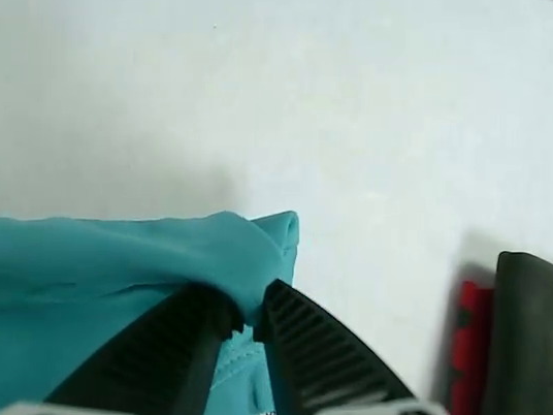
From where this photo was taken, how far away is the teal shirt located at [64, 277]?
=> around 140mm
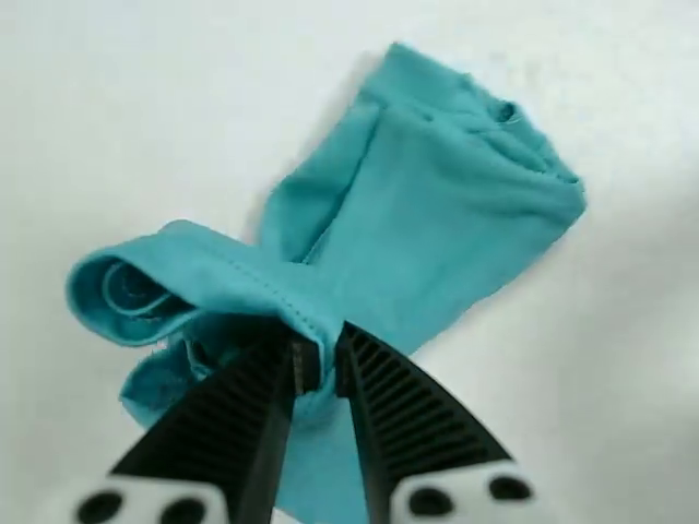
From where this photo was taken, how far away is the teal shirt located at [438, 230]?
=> around 219mm
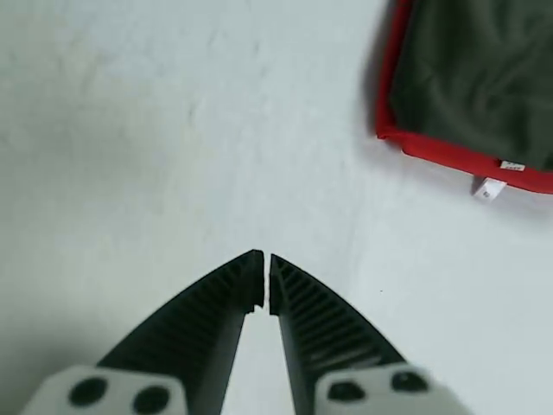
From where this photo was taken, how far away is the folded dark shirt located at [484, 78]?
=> around 228mm
